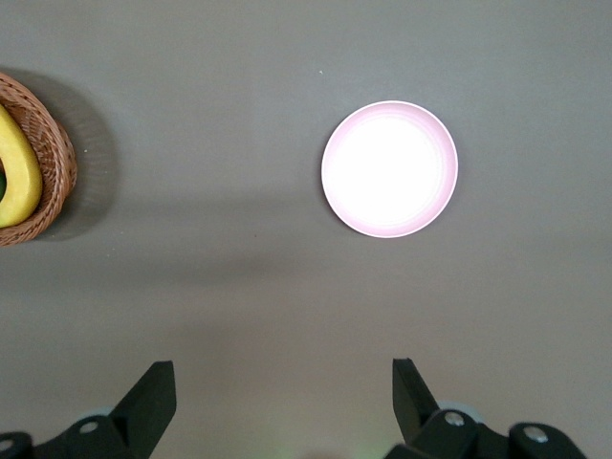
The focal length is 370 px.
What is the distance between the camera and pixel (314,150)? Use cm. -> Looks like 55.6 cm.
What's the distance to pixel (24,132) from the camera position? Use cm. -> I'd say 54.3 cm.
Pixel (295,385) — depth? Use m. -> About 0.641 m.
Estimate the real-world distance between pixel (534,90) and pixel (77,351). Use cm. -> About 84.2 cm.
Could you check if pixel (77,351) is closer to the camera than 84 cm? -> yes
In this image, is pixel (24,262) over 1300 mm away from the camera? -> no
